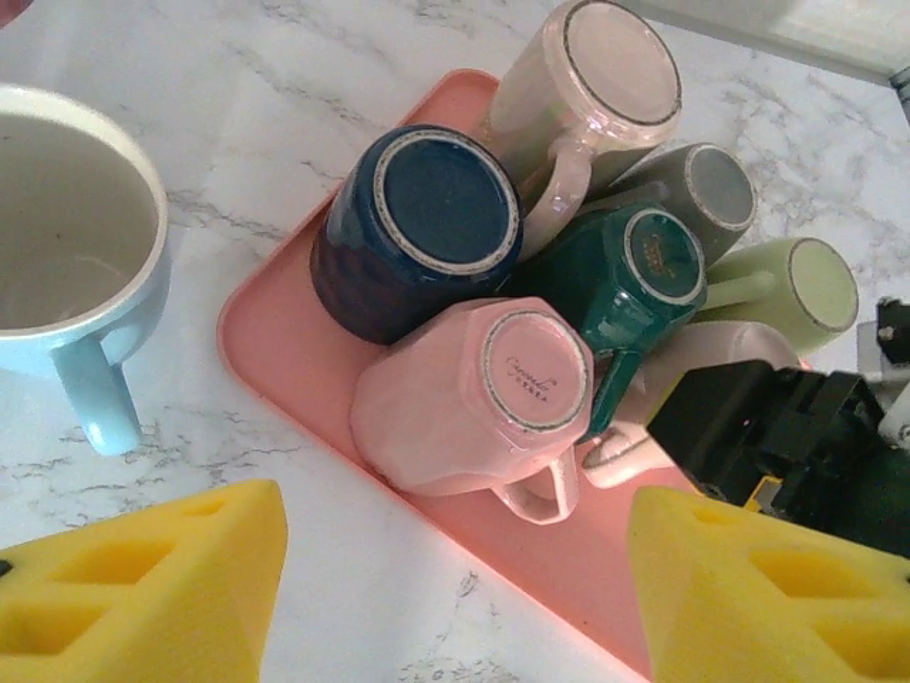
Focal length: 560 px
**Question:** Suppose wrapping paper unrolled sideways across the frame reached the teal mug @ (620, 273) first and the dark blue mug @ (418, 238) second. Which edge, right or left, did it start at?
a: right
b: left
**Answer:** a

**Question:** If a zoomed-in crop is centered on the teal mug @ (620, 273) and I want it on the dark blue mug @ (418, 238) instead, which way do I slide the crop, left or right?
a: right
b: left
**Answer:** b

